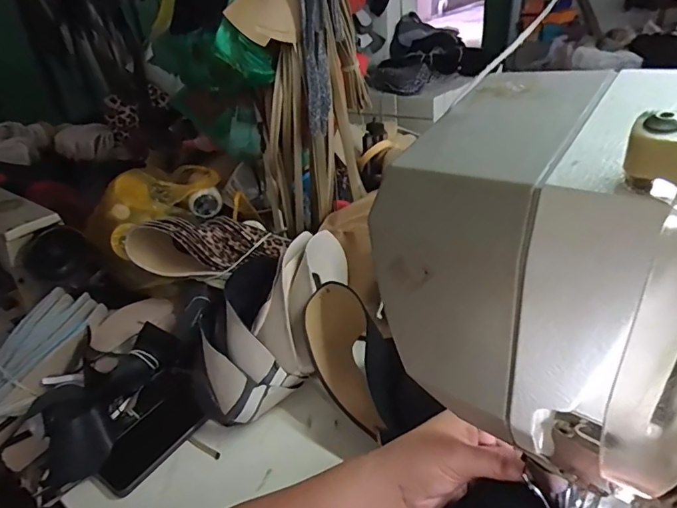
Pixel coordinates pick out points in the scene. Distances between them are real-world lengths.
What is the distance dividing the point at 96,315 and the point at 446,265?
67.3 cm

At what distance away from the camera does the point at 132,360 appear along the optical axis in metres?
0.64

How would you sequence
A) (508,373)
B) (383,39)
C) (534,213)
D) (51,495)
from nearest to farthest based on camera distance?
(534,213) → (508,373) → (51,495) → (383,39)

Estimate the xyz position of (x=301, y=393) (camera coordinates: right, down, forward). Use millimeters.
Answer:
(-50, 184, 604)

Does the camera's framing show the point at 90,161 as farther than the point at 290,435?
Yes

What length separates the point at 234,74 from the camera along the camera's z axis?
63.3 cm

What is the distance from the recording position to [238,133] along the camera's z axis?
30.34 inches

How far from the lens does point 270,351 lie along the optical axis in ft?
1.89

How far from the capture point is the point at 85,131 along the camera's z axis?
102.3 centimetres

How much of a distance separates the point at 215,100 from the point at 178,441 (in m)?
0.48

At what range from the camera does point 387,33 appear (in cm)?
174.5

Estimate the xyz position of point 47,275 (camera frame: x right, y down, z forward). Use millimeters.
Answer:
(-479, 36, 730)

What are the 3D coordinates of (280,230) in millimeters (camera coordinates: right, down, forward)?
(-103, -42, 812)

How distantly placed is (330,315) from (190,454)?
0.24 m

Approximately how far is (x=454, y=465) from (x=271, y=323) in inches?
12.19

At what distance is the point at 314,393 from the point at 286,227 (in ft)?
1.04

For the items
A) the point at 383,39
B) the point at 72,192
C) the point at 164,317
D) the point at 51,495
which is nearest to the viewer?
the point at 51,495

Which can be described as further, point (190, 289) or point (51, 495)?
point (190, 289)

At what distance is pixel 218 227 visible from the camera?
0.75 m

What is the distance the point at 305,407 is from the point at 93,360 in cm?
33.5

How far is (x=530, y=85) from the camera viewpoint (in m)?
0.22

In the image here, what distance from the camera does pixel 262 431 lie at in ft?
1.87

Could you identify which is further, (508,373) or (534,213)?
(508,373)
